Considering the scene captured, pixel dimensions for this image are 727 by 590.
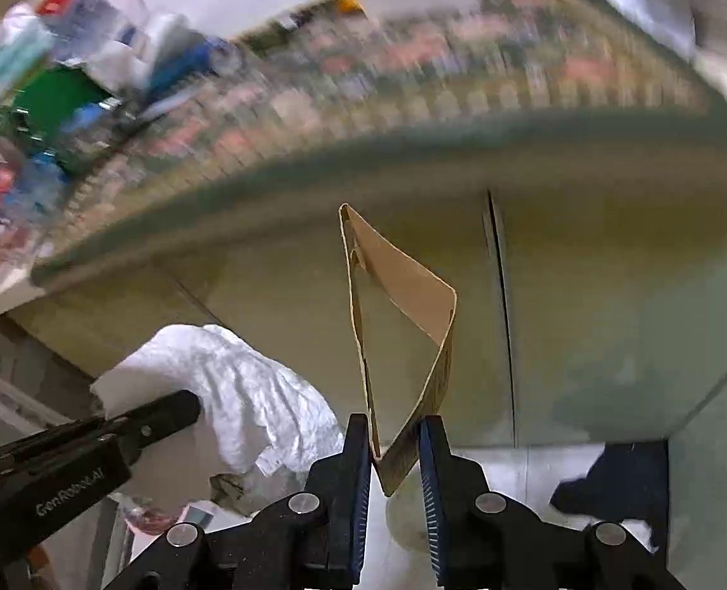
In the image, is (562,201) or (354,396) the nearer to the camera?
(562,201)

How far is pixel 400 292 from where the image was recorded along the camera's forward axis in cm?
14.5

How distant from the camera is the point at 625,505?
0.55 meters

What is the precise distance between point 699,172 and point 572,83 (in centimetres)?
8.4

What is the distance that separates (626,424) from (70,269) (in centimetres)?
81.8

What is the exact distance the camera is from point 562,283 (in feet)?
0.90

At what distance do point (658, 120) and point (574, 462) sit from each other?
0.73m

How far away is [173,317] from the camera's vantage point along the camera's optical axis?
43.7 centimetres

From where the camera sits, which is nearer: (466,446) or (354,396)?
(354,396)

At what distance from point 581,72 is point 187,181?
272 mm

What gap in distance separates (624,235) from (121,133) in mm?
662

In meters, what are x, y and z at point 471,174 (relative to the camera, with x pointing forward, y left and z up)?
(0.191, -0.055, 0.064)

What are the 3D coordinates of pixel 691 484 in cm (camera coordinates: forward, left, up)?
(41.1, -53.4, -29.8)

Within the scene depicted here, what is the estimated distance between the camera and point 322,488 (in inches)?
3.31

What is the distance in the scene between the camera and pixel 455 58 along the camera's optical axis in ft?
0.76

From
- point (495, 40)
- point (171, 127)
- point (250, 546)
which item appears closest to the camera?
point (250, 546)

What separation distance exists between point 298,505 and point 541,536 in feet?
0.17

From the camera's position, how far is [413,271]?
0.14 meters

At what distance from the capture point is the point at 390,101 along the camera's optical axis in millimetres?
215

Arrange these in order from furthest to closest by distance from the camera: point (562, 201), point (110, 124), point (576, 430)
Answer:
point (576, 430) > point (110, 124) > point (562, 201)

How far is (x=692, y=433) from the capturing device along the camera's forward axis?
1.438 feet

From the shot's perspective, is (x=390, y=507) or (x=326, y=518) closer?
(x=326, y=518)

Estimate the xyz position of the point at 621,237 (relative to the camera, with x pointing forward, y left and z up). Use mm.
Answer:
(219, -172, 43)
